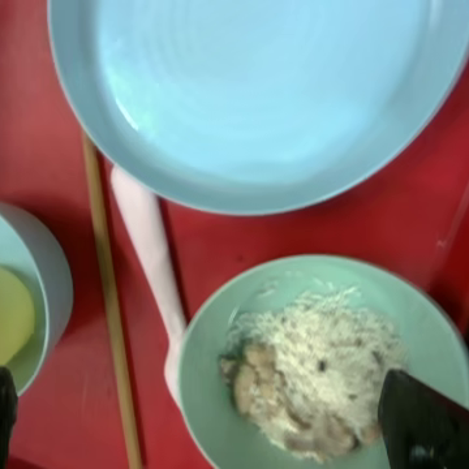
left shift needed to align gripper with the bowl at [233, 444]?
no
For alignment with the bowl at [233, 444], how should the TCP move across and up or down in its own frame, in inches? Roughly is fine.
right by 1 in, then down by 4 in
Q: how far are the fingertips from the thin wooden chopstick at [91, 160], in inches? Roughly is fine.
about 6 in
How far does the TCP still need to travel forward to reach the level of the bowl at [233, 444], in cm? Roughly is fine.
about 8 cm
